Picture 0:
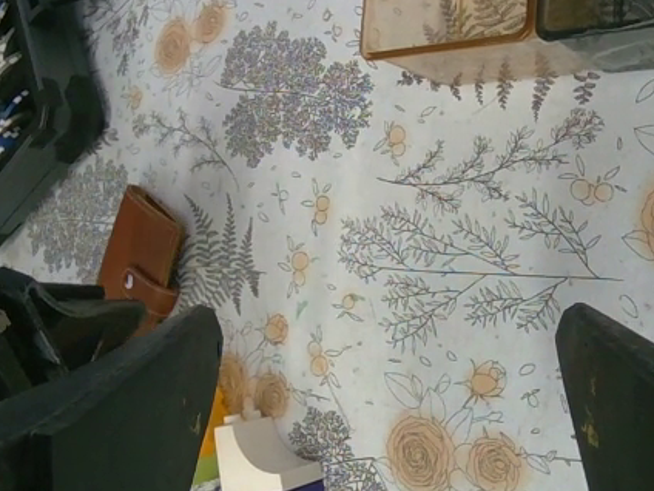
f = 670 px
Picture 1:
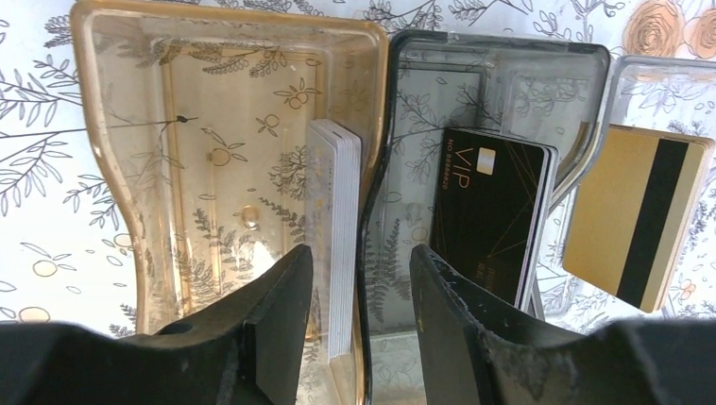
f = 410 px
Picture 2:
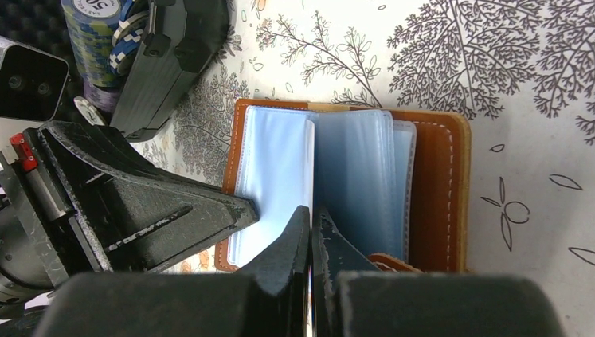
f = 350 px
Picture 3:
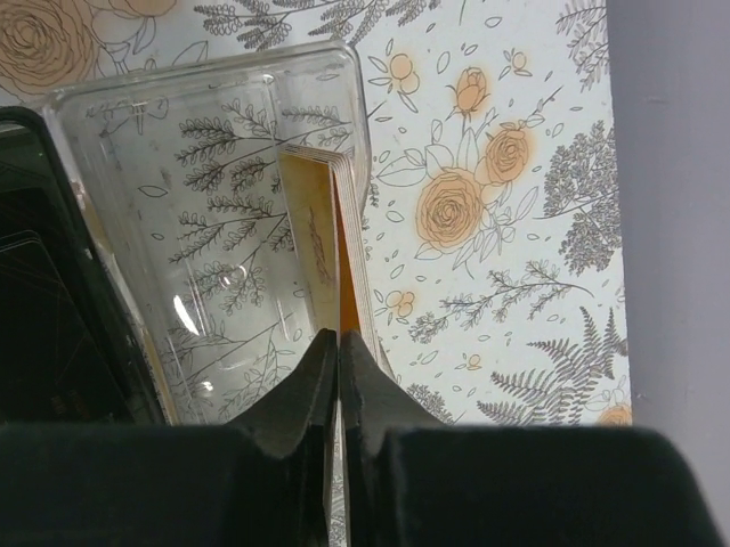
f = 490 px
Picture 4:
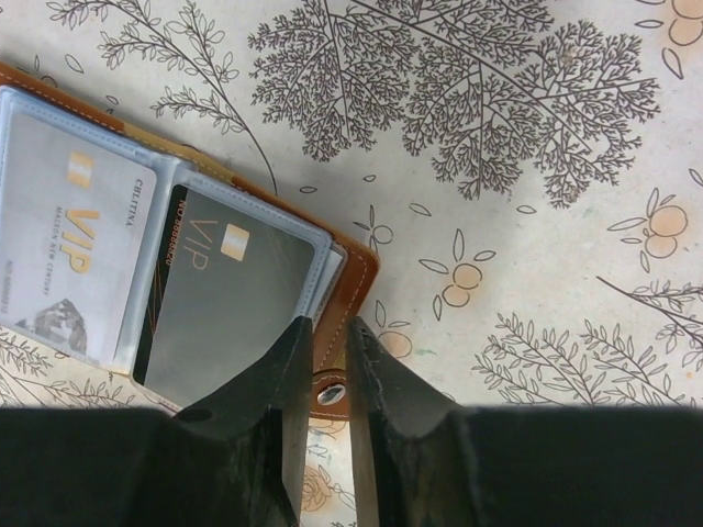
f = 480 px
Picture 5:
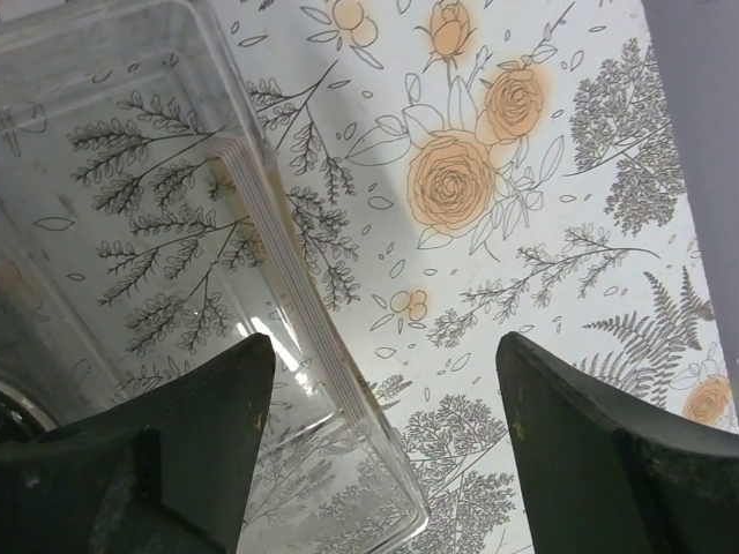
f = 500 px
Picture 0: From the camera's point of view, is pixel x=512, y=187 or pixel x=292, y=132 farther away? pixel x=292, y=132
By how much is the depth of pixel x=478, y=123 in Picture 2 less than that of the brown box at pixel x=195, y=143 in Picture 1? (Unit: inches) 2.7
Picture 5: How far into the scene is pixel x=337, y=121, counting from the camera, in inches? 6.9
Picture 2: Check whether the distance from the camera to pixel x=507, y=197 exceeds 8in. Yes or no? No
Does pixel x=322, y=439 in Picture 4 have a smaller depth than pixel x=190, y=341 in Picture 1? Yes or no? No
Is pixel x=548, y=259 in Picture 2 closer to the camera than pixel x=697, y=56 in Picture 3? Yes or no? Yes
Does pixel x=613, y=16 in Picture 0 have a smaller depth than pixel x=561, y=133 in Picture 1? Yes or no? No
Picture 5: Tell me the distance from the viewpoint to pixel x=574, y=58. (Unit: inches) 7.9
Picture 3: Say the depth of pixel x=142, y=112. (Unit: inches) 6.8
